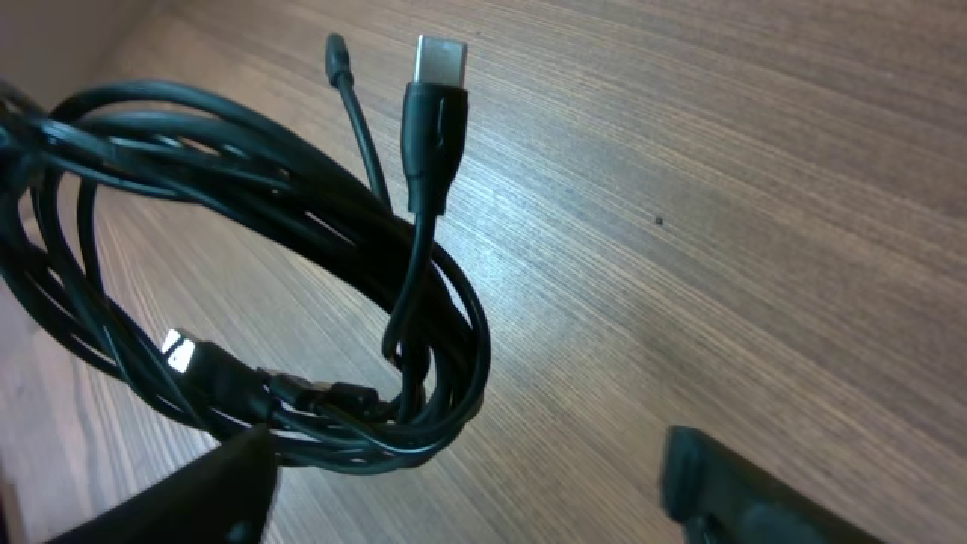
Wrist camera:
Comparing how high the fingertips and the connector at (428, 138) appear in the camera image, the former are lower.
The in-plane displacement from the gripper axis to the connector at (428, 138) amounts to 1.0 centimetres to the left and 5.4 centimetres up.
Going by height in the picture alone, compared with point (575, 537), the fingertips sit higher.
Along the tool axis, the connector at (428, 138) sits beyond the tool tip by 3.1 centimetres.
